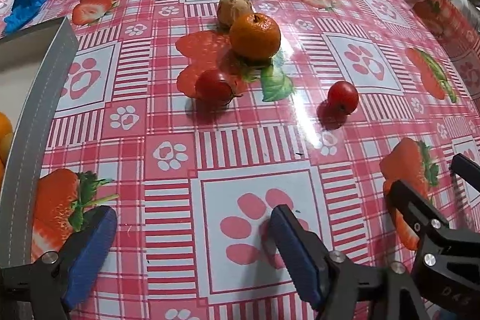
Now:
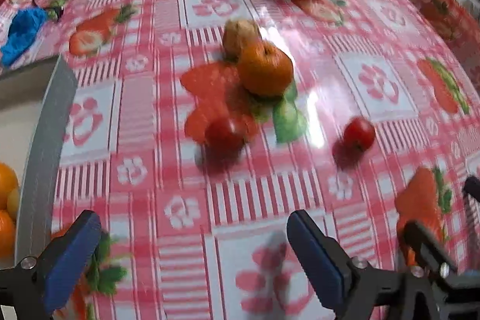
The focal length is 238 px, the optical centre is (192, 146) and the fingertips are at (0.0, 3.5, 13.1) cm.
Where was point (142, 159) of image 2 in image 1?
[135, 108]
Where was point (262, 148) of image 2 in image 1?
[250, 104]
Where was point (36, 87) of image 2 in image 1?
[37, 51]
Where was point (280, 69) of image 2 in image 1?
[268, 34]
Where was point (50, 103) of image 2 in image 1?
[51, 59]
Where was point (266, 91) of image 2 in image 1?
[254, 54]
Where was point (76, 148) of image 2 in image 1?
[72, 100]
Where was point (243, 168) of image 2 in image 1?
[231, 120]
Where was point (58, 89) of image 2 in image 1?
[60, 47]
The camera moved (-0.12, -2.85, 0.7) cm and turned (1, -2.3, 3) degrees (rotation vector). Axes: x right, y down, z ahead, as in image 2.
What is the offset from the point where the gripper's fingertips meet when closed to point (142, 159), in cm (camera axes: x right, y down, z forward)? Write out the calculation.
Match in image 1: (135, 108)
Lens distortion: small
Corrected for the turn = (135, 108) rotated by (-1, 2.3, -3) degrees = (143, 115)
Parallax in y = 115 - 159 = -44 px
Pixels from centre = 115 - 146 = -31 px
Depth = (focal length * move down - pixels from centre * move ahead) / parallax = (238 * (-2.85) - (-31) * 0.7) / (-44) = (-678.3 - (-21.7)) / (-44) = -656.6 / (-44) = 14.9 cm
Right of the camera = (x - centre x) * depth / focal length = (142 - 192) * 14.9 / 238 = -3.1 cm
Down from the camera = (y - centre y) * depth / focal length = (159 - 146) * 14.9 / 238 = 0.8 cm
Offset = (right, down, depth) - fingertips = (-3.1, 0.8, 14.9) - (0.0, 3.5, 13.1) = (-3.1, -2.7, 1.8) cm
Between the fingers? no
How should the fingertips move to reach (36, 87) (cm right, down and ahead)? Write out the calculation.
Match in image 1: (37, 51)
Lens distortion: too large to triangulate
Estimated depth ~ 18.1 cm
Right of the camera ~ -14.4 cm
Down from the camera ~ -5.5 cm
Offset = (right, down, depth) - fingertips = (-14.4, -5.5, 18.1) - (0.0, 3.5, 13.1) = (-14.4, -9.0, 5.0) cm
Between the fingers? no
